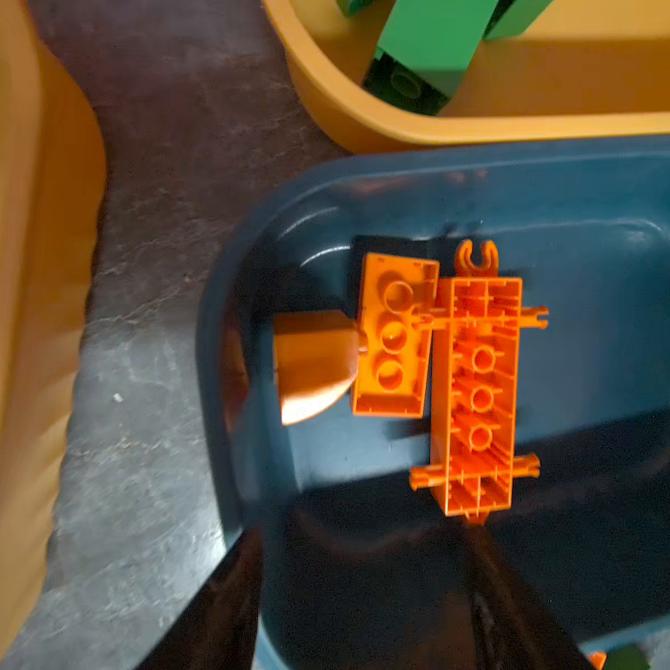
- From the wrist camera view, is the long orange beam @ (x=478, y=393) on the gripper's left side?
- no
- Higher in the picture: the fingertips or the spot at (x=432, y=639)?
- the fingertips
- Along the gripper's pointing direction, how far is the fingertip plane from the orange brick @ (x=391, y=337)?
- around 0.081 m
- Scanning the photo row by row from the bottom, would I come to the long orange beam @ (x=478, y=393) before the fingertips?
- no
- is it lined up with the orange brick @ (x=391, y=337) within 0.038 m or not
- yes
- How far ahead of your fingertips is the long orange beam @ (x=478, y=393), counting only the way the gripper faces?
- around 0.074 m
